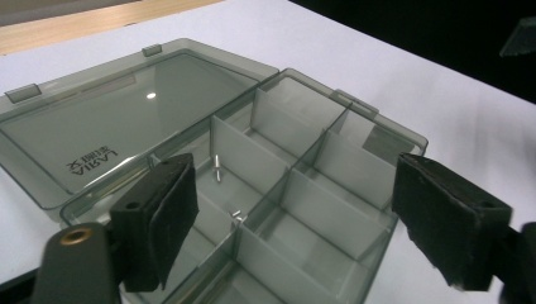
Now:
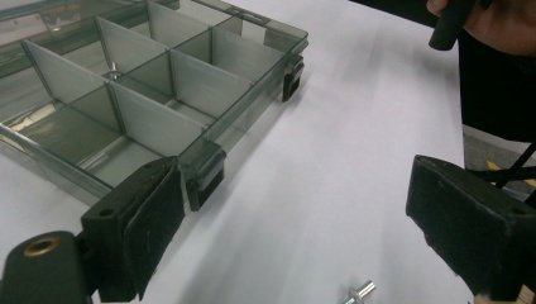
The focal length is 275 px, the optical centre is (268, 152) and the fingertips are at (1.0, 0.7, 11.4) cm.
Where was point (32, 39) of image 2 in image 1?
[156, 152]
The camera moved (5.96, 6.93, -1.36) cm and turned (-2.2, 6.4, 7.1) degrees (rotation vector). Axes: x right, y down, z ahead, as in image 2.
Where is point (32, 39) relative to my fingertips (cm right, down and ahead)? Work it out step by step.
Same point in image 1: (156, 152)
Lens distortion: small
Without the rotation = (156, 152) rotated by (2.2, -6.4, -7.1) degrees = (119, 158)
Shift in y = 158 - 39 = 119 px
Pixels from centre = 158 - 152 = 6 px
Depth = (focal length × move down - pixels from centre × move ahead) / shift = (275 × 6.93 - 6 × (-1.36)) / 119 = (1905.75 - (-8.16)) / 119 = 1913.91 / 119 = 16.1 cm
Right of the camera = (x - centre x) × depth / focal length = (32 - 268) × 16.1 / 275 = -13.8 cm
Down from the camera = (y - centre y) × depth / focal length = (39 - 152) × 16.1 / 275 = -6.6 cm
Offset = (right, down, depth) - fingertips = (-13.8, -6.6, 16.1) - (1.0, 0.7, 11.4) = (-14.8, -7.3, 4.7) cm
Between the fingers? no
